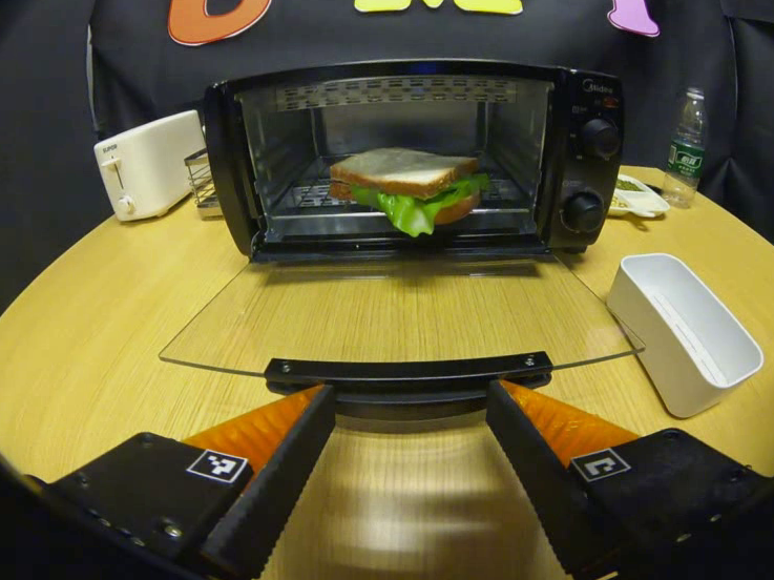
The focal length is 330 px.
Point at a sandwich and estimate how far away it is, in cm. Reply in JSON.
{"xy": [416, 185], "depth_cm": 24.7}
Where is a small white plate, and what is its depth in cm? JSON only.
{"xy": [641, 203], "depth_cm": 38.5}
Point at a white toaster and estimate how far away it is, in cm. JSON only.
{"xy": [141, 156], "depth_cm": 34.2}
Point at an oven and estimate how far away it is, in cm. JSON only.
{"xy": [538, 103], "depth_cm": 23.7}
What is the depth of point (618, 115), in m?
0.215
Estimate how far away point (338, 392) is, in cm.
15.0
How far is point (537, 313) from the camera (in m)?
0.247
